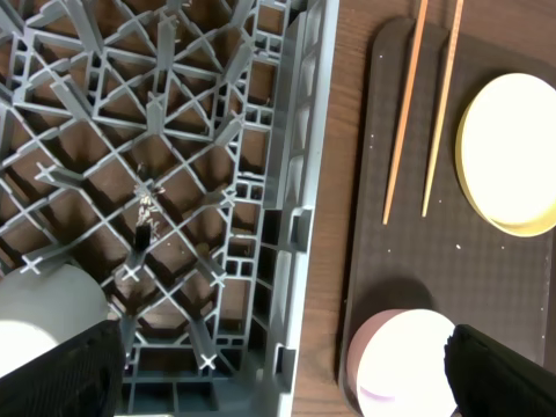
Distance from camera to the surface at [209, 212]: does it exceed 200 mm? Yes or no?

yes

depth of the surface at [234, 382]
Measure in millimetres.

roughly 316 mm

Distance of the surface at [351, 160] from the lens in millimetres?

roughly 374 mm

Relative to the camera, is the surface at [521, 139] farther off than the surface at [63, 162]? Yes or no?

yes

If you stretched a string from the surface at [461, 116] straight to the surface at [351, 160], how long would it be in millimetres?

roughly 148 mm

